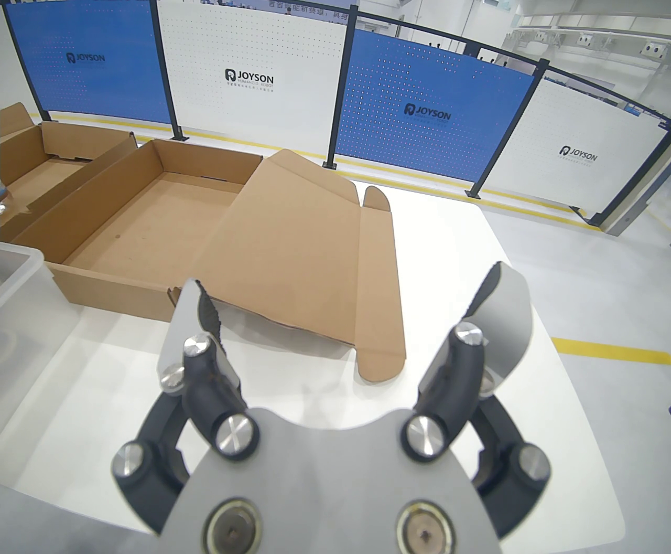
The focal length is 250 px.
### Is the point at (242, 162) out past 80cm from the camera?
No.

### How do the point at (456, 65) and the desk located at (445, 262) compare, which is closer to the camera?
desk located at (445, 262)

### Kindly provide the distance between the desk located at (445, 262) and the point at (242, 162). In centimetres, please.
41.6

